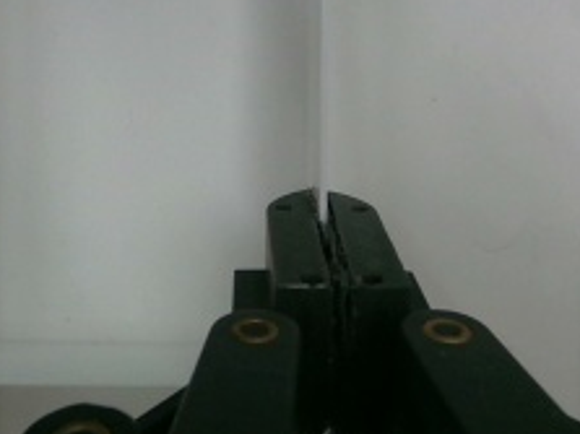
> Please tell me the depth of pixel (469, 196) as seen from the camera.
around 188 millimetres
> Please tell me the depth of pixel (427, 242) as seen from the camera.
around 187 millimetres
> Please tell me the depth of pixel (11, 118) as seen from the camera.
around 182 millimetres
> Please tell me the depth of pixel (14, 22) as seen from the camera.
around 183 millimetres
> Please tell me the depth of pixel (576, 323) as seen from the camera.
around 188 millimetres
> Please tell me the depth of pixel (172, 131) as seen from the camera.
around 184 millimetres
